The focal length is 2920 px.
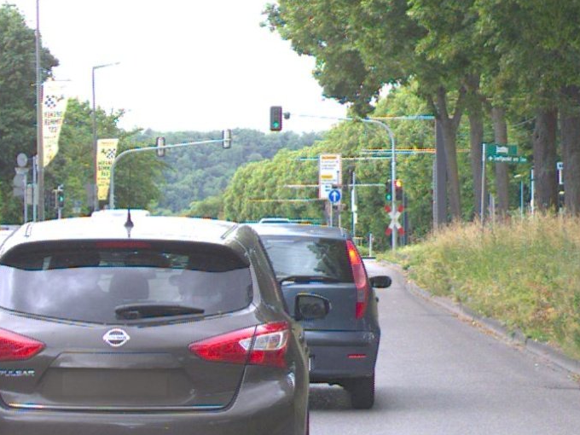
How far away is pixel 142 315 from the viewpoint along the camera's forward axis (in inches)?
521

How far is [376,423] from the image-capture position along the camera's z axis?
2163 centimetres

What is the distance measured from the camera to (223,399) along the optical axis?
13.2 meters

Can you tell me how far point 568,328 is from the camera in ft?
116

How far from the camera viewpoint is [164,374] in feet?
42.9

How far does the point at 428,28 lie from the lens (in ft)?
194

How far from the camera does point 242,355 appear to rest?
13.3 meters

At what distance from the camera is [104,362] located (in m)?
13.1
